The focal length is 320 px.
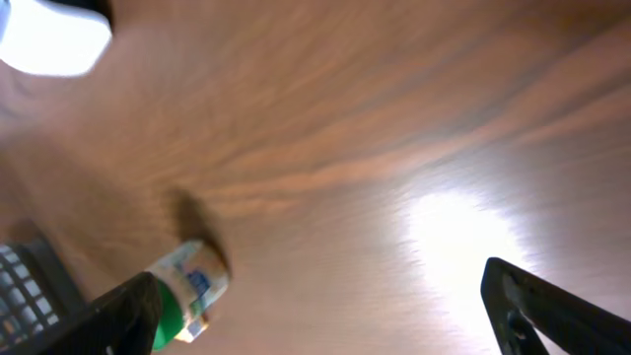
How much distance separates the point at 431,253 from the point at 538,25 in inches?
5.46

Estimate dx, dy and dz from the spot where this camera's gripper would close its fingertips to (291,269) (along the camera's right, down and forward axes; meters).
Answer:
(-0.018, 0.047, 0.186)

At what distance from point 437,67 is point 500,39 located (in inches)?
1.20

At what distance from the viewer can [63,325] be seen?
0.065 meters

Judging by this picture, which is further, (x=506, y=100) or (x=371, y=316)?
(x=371, y=316)

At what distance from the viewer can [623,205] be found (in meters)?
0.151

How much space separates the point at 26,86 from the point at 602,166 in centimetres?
56.6

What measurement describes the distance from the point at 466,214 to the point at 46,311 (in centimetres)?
68.7

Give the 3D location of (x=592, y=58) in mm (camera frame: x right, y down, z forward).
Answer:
(122, -51, 139)

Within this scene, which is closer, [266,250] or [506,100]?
[506,100]

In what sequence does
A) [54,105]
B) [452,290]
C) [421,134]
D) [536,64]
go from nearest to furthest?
[536,64]
[421,134]
[452,290]
[54,105]

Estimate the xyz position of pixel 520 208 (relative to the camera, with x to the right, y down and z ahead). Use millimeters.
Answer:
(114, 18, 174)

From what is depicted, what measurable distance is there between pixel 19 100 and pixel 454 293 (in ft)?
1.822

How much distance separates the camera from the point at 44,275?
21.92 inches

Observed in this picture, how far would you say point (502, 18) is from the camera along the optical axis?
0.488 feet

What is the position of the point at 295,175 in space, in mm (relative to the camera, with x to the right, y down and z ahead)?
(-13, -1, 242)

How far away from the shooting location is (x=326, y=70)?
0.200 meters

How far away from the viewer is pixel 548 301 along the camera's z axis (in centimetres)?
6.9

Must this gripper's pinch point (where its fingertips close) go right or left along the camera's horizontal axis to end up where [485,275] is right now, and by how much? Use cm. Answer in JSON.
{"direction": "right", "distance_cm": 5.1}

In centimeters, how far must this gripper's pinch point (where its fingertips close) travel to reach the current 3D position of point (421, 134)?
12.6

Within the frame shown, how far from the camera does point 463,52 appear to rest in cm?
16.1

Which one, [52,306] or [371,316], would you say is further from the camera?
[52,306]

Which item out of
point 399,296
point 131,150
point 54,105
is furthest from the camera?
point 54,105

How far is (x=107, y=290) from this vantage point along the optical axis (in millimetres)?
517

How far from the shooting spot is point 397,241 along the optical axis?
21.9 cm

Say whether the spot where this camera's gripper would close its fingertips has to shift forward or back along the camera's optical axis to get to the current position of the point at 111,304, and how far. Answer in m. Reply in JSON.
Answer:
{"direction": "back", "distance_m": 0.021}

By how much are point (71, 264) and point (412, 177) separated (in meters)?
0.625
